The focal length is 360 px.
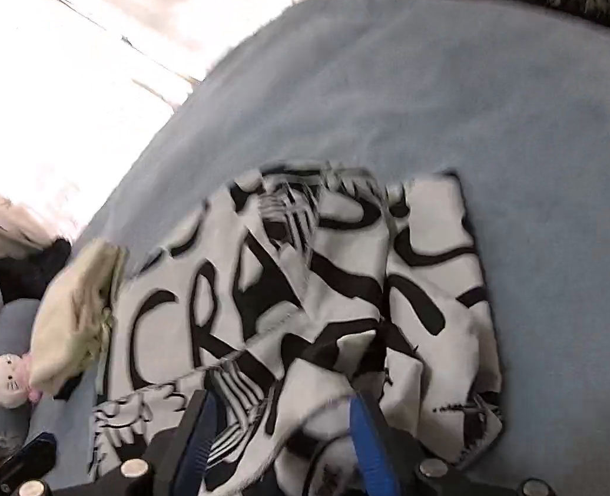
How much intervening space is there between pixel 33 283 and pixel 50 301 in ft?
2.570

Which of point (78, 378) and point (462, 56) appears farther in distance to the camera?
point (78, 378)

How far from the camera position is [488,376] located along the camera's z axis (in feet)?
0.457

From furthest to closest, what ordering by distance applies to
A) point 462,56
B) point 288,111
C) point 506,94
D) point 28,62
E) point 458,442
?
1. point 28,62
2. point 288,111
3. point 462,56
4. point 506,94
5. point 458,442

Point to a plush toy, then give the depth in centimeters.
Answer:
(6, 380), 72.1 centimeters

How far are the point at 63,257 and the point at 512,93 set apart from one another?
1548mm

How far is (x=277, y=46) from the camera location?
2.591ft

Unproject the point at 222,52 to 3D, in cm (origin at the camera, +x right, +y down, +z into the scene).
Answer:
(-28.8, -74.3, 118.7)

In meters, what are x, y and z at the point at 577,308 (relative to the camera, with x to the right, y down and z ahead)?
(0.125, 0.022, 0.129)

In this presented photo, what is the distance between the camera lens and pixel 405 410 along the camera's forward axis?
0.428ft

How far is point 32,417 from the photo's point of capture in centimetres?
78.7

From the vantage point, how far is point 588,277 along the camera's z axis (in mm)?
132

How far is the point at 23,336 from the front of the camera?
95.9cm

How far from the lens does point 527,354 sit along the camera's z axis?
0.136m

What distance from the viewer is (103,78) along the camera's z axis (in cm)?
113.0

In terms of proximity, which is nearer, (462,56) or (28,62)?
(462,56)

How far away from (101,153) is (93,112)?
18.6 centimetres

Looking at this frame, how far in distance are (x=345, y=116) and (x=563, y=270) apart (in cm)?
29.8

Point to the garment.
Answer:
(281, 300)
